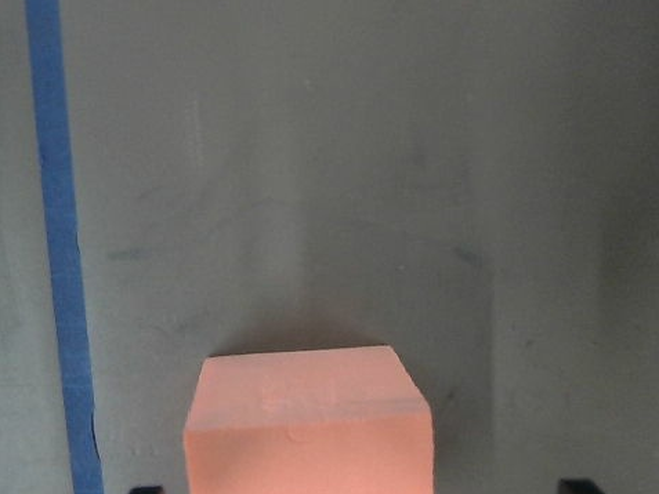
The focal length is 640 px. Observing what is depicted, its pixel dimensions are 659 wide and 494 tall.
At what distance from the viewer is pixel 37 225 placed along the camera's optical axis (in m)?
0.200

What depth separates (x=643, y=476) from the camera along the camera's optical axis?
0.751 ft

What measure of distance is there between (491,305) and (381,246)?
0.042 meters

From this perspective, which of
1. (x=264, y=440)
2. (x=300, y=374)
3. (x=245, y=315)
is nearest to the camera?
(x=264, y=440)

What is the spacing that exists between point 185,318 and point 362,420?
0.258 ft

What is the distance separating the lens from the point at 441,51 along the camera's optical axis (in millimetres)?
203

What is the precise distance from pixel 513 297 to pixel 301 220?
75 mm

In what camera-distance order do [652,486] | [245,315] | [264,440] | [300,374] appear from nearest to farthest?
[264,440] → [300,374] → [245,315] → [652,486]

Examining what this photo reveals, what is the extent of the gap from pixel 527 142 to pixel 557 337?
0.066 metres

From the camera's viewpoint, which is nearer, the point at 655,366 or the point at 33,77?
the point at 33,77

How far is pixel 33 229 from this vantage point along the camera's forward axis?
0.657ft

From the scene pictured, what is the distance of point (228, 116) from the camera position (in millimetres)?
201

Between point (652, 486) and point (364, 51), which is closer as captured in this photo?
point (364, 51)

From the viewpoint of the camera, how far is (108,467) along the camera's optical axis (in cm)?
21.3

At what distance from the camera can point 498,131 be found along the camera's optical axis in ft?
0.682

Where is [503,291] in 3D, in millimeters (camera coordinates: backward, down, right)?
(-215, 15, 58)

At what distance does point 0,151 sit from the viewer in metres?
0.196

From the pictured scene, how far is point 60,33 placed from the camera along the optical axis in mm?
193

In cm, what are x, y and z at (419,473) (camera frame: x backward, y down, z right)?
(-15.8, 5.6, 2.2)

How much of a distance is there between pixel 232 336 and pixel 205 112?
7.2 centimetres

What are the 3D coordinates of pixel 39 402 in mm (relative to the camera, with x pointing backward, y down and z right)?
(-208, 52, -96)

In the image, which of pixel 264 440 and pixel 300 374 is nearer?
pixel 264 440

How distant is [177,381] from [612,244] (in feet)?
0.497
